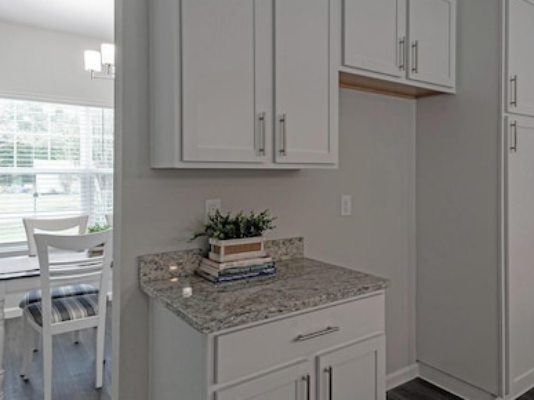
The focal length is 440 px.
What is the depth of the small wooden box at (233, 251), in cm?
182.1
